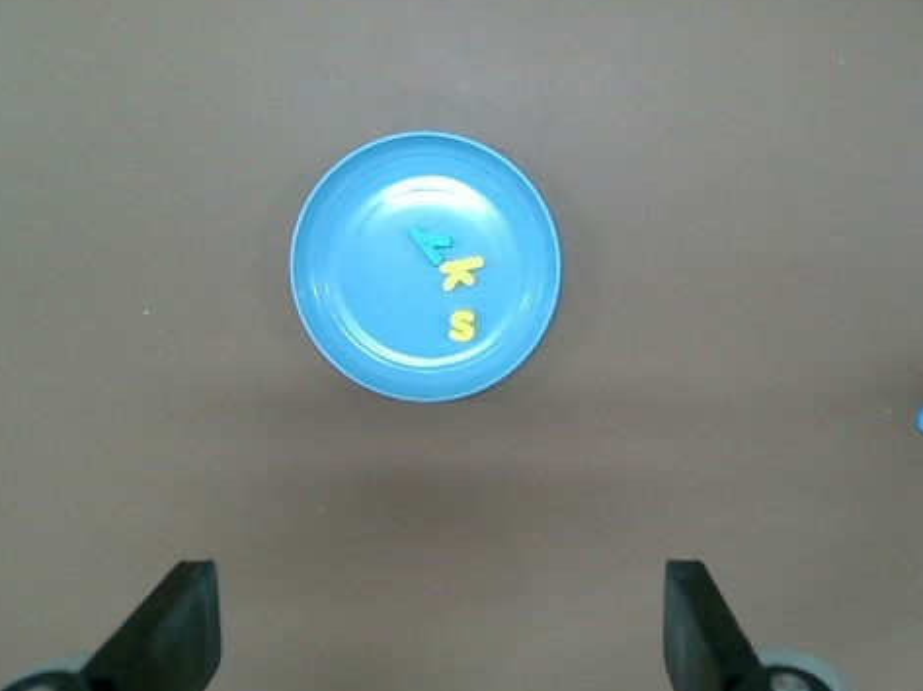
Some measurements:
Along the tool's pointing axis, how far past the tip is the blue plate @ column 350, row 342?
roughly 403 mm
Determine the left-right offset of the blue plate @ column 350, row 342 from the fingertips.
96 mm left
